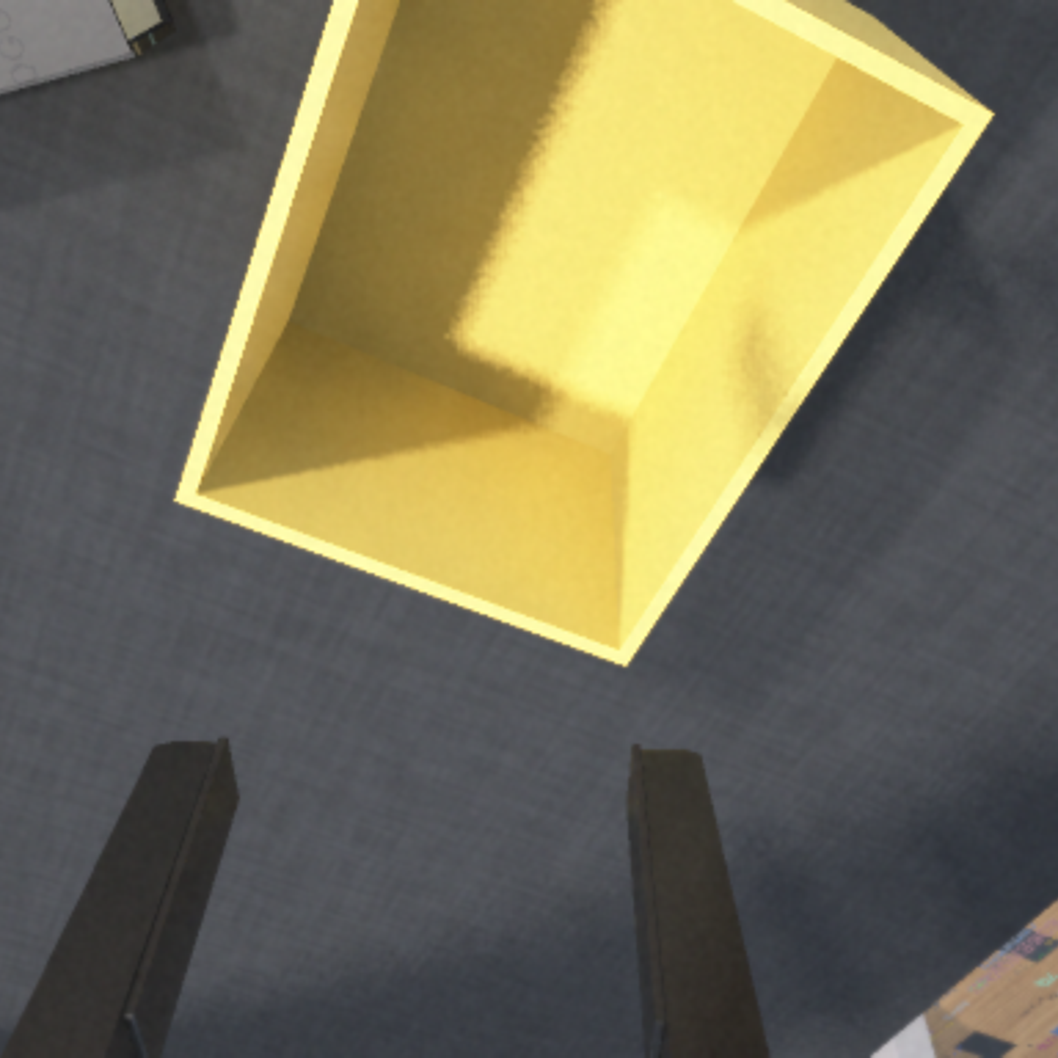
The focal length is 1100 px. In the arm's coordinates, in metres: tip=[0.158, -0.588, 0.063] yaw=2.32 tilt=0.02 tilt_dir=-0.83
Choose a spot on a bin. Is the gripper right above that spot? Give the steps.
Bin: pixel (560, 287)
Spot straight below the gripper: (512, 229)
Gap right in the picture ≈ 0.010 m
Gap up in the picture ≈ -0.014 m
Picture right, in the arm's axes = (cos(yaw), sin(yaw)) = (cos(2.32), sin(2.32)) = (-0.681, 0.732)
Picture up, in the arm's axes = (-sin(yaw), cos(yaw)) = (-0.732, -0.681)
Move = gap right × picture right + gap up × picture up = 0.010 × (-0.681, 0.732) + (-0.014) × (-0.732, -0.681) = (0.003, 0.017) m
Target = tip + move = (0.158, -0.588) + (0.003, 0.017) = (0.161, -0.571) m
Length of the move = √(0.003² + 0.017²) = 0.017 m
Lined up (within 0.02 m)? 0.017 < 0.02, so yes
